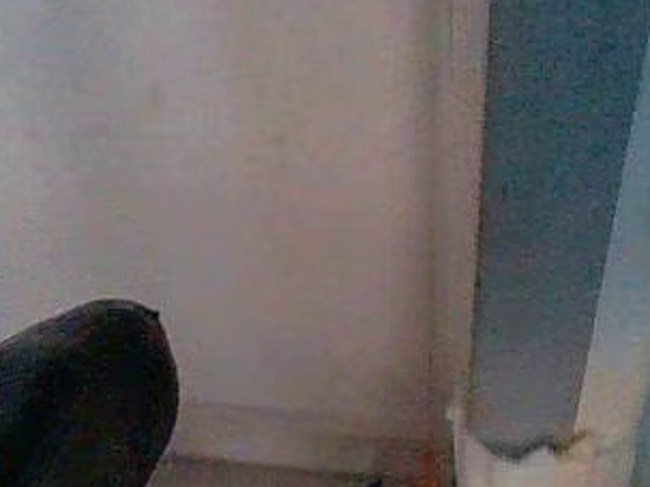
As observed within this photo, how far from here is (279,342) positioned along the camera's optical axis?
2.517 ft

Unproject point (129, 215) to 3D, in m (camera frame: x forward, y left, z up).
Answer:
(0.691, 0.150, 0.020)

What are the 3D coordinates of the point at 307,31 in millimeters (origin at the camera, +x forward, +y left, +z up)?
(559, 10, 132)

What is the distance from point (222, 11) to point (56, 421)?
0.513 meters

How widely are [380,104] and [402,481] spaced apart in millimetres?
435

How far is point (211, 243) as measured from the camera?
69.9cm

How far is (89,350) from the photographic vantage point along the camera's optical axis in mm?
84

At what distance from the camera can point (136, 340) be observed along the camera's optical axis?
0.096m

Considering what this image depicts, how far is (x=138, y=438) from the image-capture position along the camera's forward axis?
3.74 inches

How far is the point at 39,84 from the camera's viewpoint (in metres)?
0.622

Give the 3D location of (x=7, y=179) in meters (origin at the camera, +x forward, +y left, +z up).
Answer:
(0.687, 0.241, 0.048)

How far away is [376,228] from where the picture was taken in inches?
26.09

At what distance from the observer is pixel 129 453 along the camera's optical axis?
0.092 m

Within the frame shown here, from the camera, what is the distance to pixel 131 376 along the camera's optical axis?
0.093m

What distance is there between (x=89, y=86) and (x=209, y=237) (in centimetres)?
14.6

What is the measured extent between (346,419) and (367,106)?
353mm
